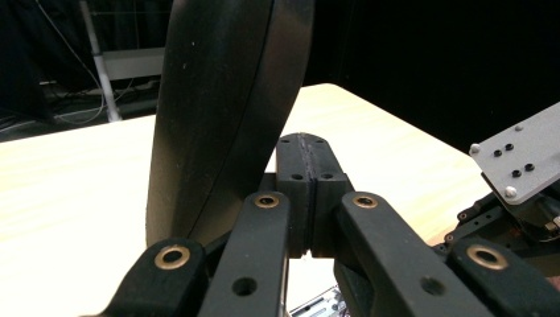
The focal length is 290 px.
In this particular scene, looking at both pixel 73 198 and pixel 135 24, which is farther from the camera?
pixel 135 24

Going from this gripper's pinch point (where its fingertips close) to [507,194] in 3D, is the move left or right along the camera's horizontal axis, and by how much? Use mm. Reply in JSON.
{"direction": "right", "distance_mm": 124}

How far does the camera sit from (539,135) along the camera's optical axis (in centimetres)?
17.6

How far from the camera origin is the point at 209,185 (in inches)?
3.25

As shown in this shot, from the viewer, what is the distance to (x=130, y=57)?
1.46m

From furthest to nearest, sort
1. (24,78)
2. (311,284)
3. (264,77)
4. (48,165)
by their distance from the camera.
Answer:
(24,78)
(48,165)
(311,284)
(264,77)

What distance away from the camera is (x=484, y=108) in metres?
0.90

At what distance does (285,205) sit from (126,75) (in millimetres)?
1702

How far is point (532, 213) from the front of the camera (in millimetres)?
175

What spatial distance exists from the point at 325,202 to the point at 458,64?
107.4 centimetres

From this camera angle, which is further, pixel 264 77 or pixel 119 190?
pixel 119 190

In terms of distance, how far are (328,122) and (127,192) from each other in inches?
13.54

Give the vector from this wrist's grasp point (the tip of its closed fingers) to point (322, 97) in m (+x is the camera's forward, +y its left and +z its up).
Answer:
(0.501, -0.084, 0.137)

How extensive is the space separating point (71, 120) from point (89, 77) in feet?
0.95

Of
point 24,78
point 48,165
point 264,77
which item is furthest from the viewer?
point 24,78

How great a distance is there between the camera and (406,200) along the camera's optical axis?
369mm

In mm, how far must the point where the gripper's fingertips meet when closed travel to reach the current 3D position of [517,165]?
150

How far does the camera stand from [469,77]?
91.4 centimetres

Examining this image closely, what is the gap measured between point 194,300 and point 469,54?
110.6cm

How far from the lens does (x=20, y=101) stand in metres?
1.29

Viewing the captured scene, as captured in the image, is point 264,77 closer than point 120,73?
Yes

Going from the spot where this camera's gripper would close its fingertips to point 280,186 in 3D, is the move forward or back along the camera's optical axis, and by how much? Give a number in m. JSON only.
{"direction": "back", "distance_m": 0.028}

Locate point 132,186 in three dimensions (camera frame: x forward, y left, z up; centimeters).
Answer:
(34.4, 17.6, -3.5)

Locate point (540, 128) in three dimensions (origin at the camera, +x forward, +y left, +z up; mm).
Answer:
(177, -164, 18)

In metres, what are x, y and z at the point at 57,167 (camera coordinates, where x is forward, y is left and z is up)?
(0.359, 0.280, -0.011)

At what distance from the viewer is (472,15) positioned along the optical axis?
863mm

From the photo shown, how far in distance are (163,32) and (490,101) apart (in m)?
1.66
